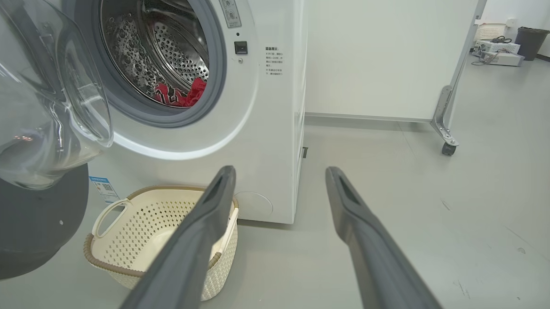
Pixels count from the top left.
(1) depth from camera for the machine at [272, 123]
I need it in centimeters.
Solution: around 45.4 centimeters
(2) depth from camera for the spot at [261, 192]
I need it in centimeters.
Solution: around 55.6 centimeters
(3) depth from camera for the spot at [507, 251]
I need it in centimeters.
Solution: around 54.1 centimeters
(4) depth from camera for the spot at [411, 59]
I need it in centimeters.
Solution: around 94.0 centimeters
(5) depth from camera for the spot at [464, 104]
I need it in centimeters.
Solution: around 138.4 centimeters
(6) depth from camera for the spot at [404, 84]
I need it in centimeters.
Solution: around 99.4 centimeters
